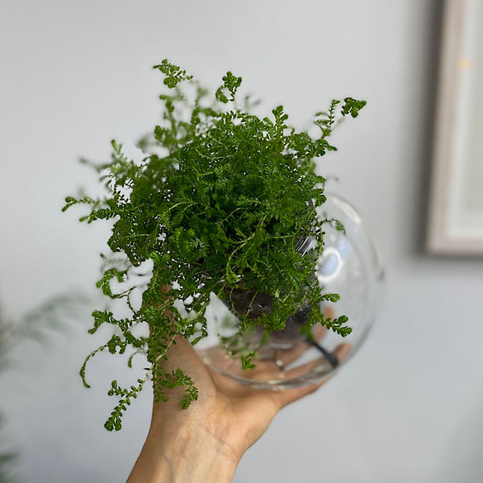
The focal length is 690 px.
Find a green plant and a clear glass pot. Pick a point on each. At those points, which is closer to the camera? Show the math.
Green plant: at (212, 221), depth: about 34.5 cm
Clear glass pot: at (286, 344), depth: about 42.0 cm
Comparison: 34.5 < 42.0
Closer to the camera: green plant
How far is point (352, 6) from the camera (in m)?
0.547
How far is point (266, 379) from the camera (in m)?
0.419
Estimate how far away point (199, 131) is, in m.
0.379
